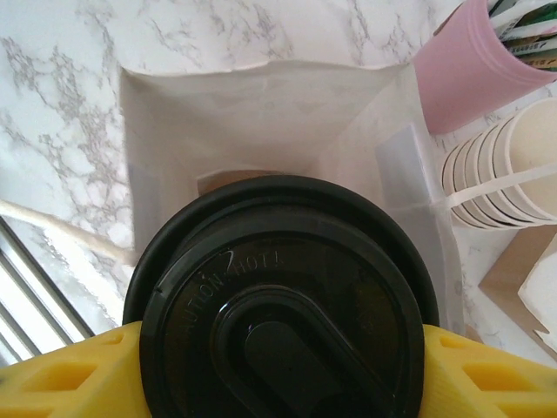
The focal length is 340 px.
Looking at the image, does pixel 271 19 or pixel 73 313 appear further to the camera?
pixel 271 19

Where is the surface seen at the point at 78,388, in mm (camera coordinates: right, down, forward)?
(-37, 32, 62)

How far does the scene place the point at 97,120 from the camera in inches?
14.91

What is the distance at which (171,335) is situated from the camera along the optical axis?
0.08 metres

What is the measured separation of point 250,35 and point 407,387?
423 mm

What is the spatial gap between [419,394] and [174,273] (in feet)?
0.21

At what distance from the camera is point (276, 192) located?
0.09 m

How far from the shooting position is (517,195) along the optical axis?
0.761 ft

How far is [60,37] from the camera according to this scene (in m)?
0.38

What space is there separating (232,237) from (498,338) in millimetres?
461

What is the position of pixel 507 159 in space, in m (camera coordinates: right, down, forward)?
(0.155, -0.035, 0.230)

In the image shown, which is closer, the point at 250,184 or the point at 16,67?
the point at 250,184

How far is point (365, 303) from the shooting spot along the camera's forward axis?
8.4 centimetres

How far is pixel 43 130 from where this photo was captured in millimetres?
370

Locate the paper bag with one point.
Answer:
[261,113]

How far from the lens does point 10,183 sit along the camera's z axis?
1.183ft

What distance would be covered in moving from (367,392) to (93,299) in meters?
0.36

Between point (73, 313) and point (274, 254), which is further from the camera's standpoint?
point (73, 313)

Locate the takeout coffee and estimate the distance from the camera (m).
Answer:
(283, 322), 0.081 m
